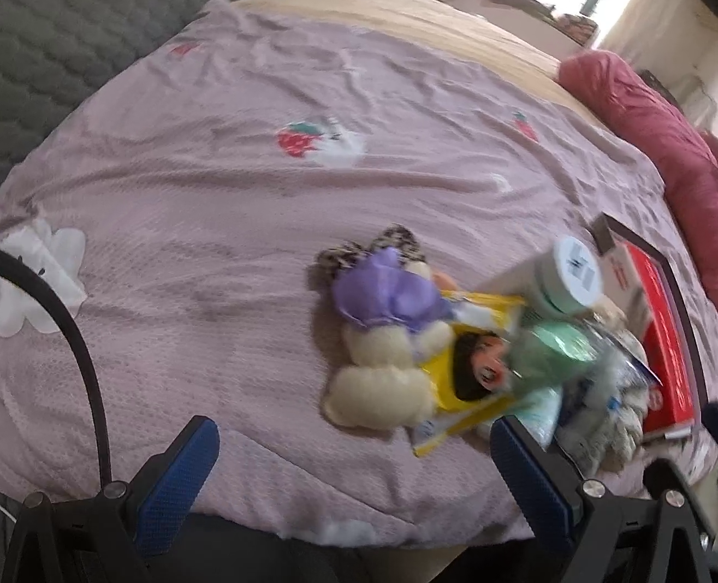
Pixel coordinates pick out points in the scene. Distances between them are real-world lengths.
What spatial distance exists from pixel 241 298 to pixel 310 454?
0.109 meters

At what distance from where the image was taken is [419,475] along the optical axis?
18.5 cm

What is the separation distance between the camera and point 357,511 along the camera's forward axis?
0.565 ft

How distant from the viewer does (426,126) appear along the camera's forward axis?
0.393 meters

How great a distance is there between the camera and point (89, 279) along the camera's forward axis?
181mm

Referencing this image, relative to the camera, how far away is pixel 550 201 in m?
0.388

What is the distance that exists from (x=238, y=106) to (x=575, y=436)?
44.5 cm

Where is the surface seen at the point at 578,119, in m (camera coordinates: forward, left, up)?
(0.599, -0.521, 0.424)

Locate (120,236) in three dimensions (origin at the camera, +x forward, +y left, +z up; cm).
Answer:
(20.6, 18.0, 4.6)

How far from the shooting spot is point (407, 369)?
181 mm

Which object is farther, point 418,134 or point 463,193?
point 418,134

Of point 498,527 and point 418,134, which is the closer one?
point 498,527

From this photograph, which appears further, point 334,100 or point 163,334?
point 334,100

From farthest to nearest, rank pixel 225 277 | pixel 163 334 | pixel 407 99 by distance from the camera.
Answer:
pixel 407 99 > pixel 225 277 > pixel 163 334

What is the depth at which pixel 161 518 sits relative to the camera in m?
0.060

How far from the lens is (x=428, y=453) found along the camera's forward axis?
0.635 feet

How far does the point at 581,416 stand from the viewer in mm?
187

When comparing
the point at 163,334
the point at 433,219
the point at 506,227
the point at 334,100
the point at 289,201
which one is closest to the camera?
the point at 163,334

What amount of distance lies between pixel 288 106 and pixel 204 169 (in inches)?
5.79

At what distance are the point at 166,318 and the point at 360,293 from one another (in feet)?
0.414

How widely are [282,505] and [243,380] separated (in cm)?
7.8

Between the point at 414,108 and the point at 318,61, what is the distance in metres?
0.165

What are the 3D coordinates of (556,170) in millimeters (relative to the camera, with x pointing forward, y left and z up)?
(427, -301, 192)
